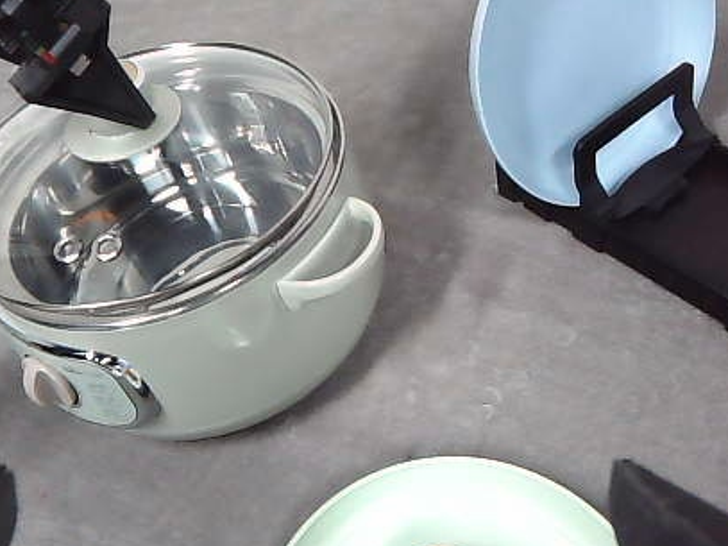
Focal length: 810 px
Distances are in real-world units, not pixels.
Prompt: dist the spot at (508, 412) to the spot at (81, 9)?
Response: ~32.9 cm.

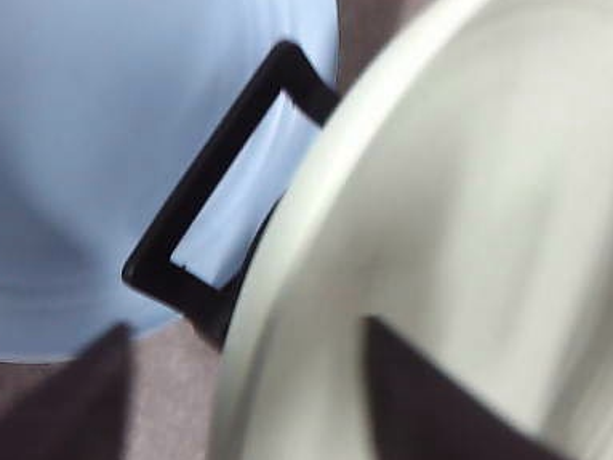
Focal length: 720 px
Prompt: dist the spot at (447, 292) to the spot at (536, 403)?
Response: ~6.0 cm.

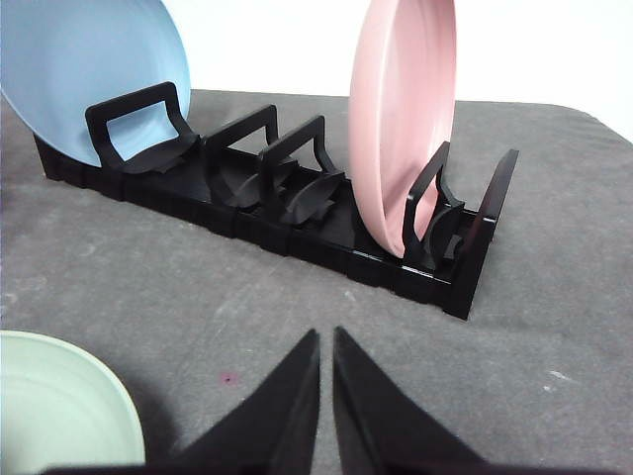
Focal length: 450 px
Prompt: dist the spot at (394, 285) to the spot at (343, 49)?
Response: ~46.8 cm.

